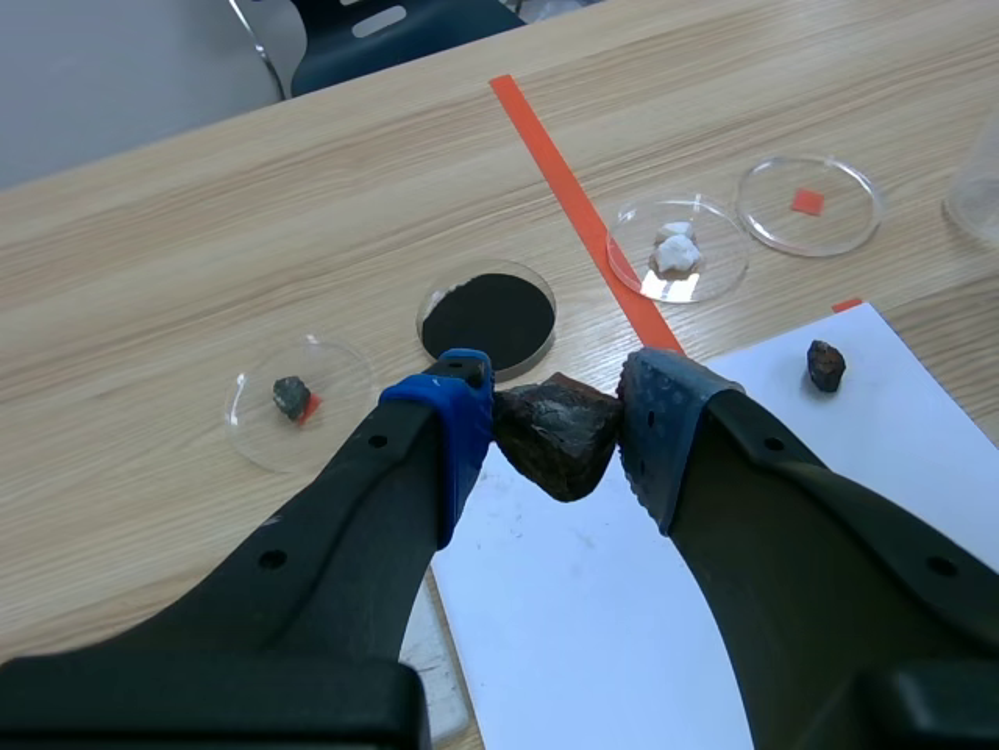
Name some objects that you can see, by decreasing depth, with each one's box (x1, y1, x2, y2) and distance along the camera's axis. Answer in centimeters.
- dark blue chair: [292, 0, 523, 95], 104.5 cm
- clear petri dish: [735, 156, 885, 258], 41.2 cm
- clear petri dish: [607, 194, 748, 303], 40.5 cm
- white rock: [656, 222, 695, 244], 39.9 cm
- clear petri dish: [415, 259, 557, 381], 38.9 cm
- white rock: [651, 234, 701, 275], 38.7 cm
- orange tape strip: [490, 75, 682, 352], 38.2 cm
- clear petri dish: [225, 334, 376, 473], 36.5 cm
- white paper sheet: [434, 305, 999, 750], 29.3 cm

